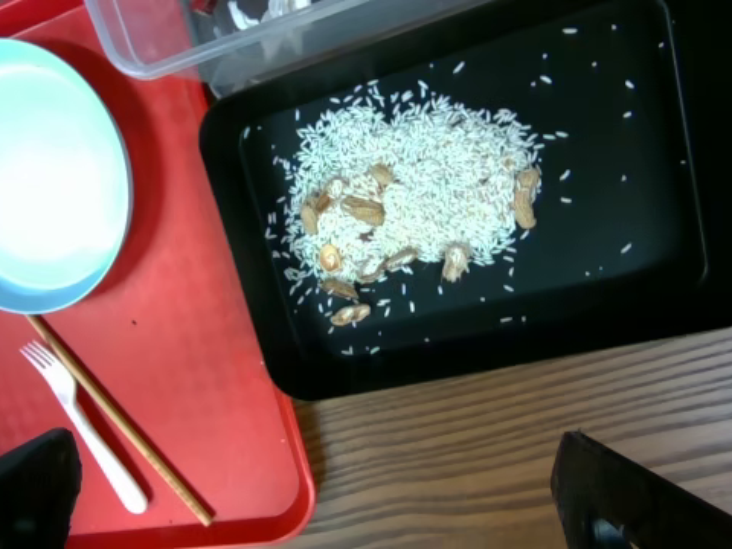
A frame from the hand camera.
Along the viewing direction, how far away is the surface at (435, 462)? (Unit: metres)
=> 0.344 m.
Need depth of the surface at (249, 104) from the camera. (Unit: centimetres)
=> 28.5 cm.
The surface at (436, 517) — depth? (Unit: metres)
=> 0.352 m.
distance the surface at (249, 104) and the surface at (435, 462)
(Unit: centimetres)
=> 26.3 cm.
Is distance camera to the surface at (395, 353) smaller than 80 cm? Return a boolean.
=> True
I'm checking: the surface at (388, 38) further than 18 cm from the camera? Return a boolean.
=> True
